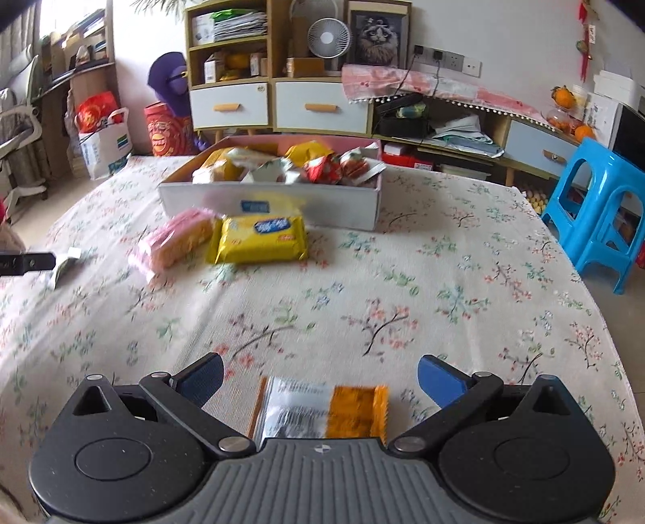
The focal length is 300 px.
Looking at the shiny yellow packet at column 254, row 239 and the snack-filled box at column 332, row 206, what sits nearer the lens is the shiny yellow packet.
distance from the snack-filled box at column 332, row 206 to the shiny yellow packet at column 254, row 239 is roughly 3.4 in
